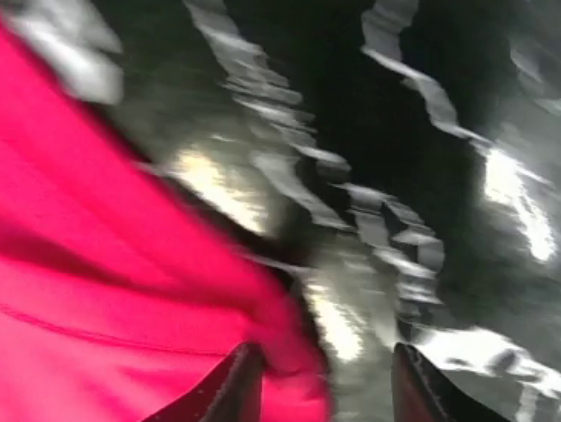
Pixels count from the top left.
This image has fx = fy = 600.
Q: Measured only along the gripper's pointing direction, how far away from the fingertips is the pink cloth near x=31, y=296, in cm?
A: 1.1
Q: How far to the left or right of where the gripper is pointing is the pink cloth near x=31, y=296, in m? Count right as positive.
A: -0.073
